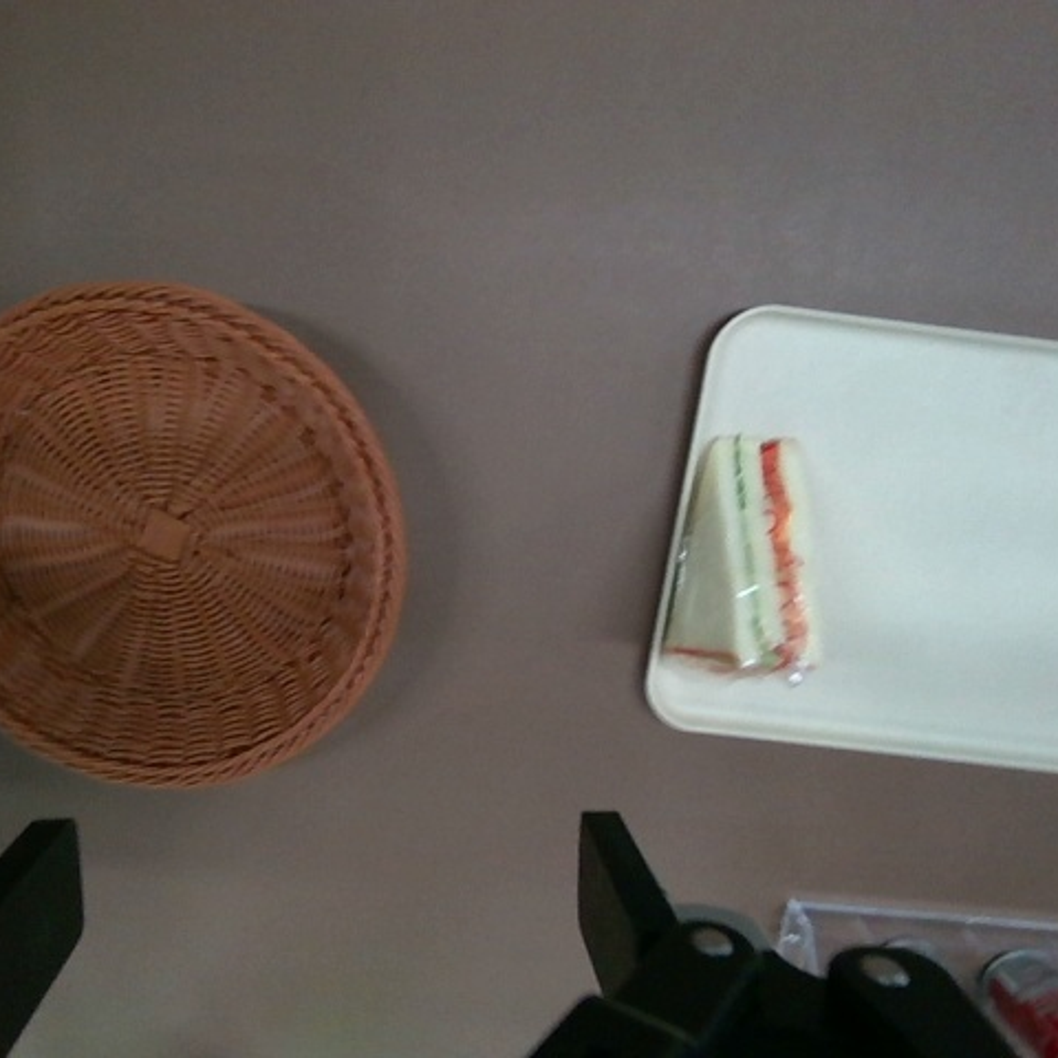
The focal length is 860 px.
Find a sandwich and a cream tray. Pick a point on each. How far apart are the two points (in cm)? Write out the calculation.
Sandwich: pixel (748, 556), depth ≈ 49.8 cm
Cream tray: pixel (990, 530), depth ≈ 52.4 cm
Gap across the image ≈ 16.0 cm
Depth gap = 52.4 − 49.8 = 2.6 cm
Total distance = √(gap across the image² + depth gap²) = √(16.0² + 2.6²) = 16.2 cm
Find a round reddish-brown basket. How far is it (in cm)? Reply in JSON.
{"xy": [148, 530], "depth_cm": 52.1}
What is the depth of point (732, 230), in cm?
48.6
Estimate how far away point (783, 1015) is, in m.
0.10
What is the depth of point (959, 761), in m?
0.56
